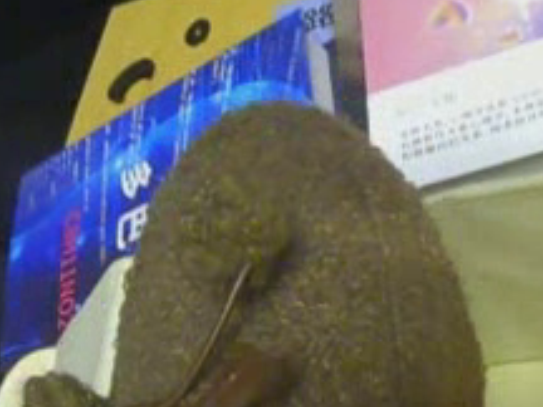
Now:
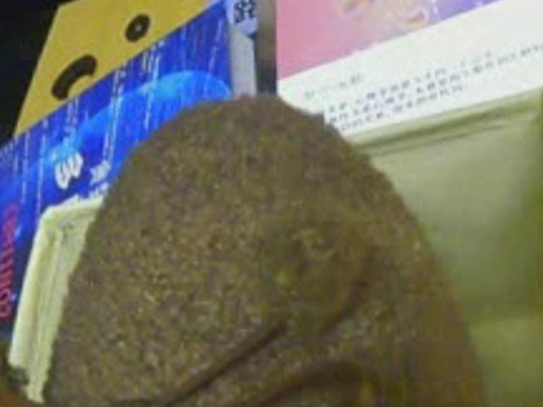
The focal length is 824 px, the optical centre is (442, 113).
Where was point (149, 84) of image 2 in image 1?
[222, 93]
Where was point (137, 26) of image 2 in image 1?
[197, 30]
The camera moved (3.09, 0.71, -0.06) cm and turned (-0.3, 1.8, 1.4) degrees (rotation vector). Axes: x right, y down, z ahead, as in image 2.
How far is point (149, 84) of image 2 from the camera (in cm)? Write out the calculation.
Match in image 1: (222, 93)
Lens distortion: too large to triangulate
Depth ≈ 48.2 cm
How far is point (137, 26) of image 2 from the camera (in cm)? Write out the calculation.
Match in image 1: (197, 30)
Lens distortion: too large to triangulate
Depth ≈ 66.6 cm
